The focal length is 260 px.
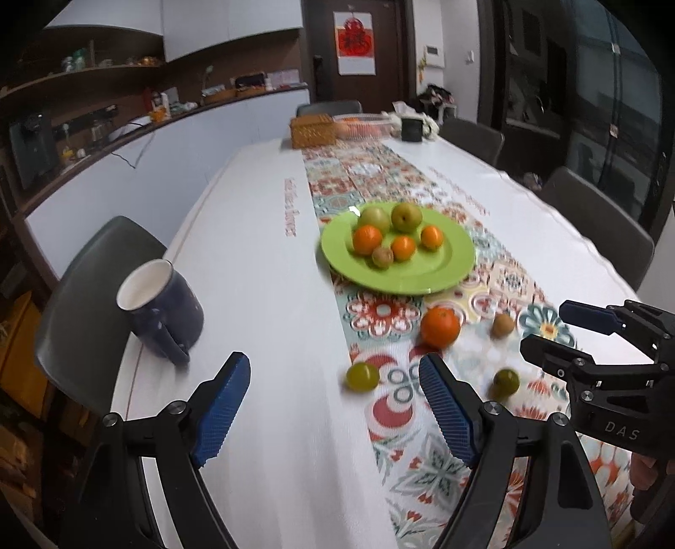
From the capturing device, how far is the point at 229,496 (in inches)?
5.89

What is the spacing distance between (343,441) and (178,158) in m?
1.682

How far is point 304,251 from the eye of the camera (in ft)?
1.223

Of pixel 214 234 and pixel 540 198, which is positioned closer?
pixel 214 234

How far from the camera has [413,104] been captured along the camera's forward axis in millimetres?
1804

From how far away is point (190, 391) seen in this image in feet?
0.732

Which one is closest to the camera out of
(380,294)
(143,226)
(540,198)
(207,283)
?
(380,294)

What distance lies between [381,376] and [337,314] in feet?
0.286

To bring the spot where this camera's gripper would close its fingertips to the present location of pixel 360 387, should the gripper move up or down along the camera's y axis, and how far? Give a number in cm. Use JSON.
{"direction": "down", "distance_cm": 4.9}

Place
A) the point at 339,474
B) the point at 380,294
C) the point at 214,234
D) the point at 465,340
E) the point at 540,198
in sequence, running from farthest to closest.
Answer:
the point at 540,198, the point at 214,234, the point at 380,294, the point at 465,340, the point at 339,474

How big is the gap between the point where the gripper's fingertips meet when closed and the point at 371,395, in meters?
0.110

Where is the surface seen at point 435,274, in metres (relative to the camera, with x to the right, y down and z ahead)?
(0.123, -0.015, 0.300)

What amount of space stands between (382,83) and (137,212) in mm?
2200

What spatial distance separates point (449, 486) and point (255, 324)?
0.255m

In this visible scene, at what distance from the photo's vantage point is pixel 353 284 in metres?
0.317

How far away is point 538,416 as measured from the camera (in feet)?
0.557

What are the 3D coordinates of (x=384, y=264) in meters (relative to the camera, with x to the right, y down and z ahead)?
(0.062, -0.027, 0.313)

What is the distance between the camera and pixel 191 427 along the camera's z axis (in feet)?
0.215

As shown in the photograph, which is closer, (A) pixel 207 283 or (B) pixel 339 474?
(B) pixel 339 474

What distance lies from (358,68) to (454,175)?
6.425 feet

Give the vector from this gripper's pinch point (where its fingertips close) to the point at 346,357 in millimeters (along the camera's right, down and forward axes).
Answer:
(12, 33, 116)

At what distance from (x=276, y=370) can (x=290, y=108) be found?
1886mm

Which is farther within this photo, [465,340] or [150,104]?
[150,104]

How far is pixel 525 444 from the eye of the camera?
55 millimetres

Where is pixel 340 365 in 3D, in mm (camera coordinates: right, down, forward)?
(6, 75, 240)

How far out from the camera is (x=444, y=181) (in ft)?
1.785

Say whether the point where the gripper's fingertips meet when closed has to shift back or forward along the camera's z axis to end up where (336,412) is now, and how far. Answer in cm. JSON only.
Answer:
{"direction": "forward", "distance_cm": 7.6}
